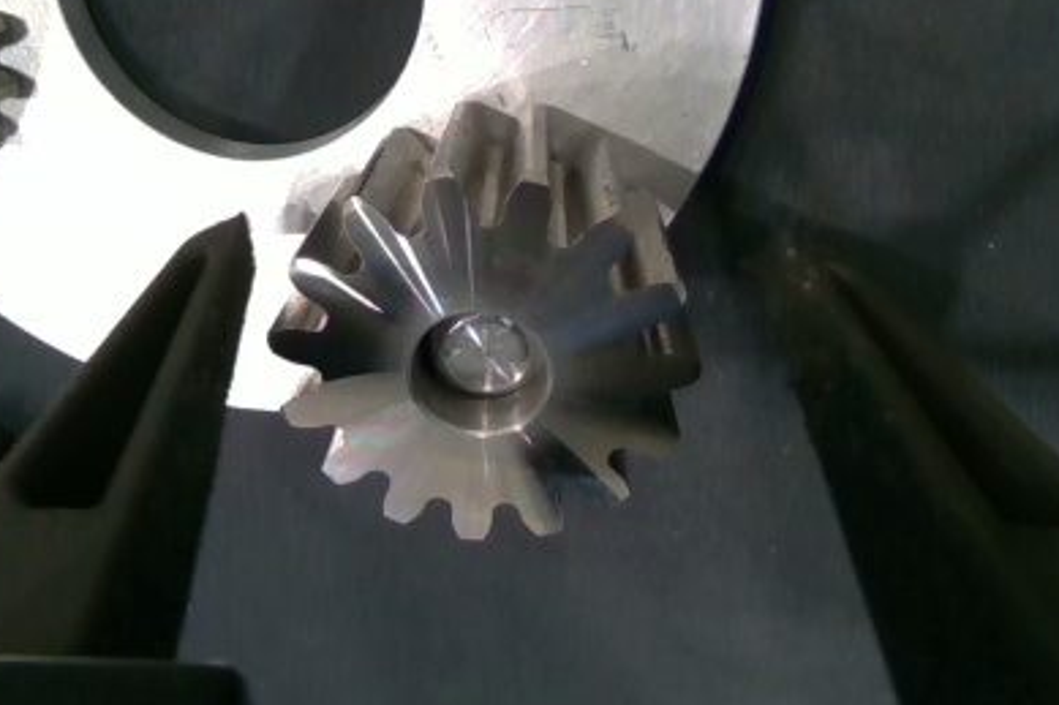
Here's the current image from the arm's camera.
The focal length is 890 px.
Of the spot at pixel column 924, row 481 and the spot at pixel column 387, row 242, the spot at pixel column 387, row 242 is lower.
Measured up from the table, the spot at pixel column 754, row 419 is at 0.000 metres.
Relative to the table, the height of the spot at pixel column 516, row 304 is 0.039 metres.
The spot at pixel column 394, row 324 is 0.038 metres above the table.
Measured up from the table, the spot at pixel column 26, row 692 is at 0.089 metres.
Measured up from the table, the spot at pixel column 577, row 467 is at 0.040 metres.
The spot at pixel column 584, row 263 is 0.039 metres above the table.
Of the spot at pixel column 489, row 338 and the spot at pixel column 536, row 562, the spot at pixel column 489, row 338 is higher.
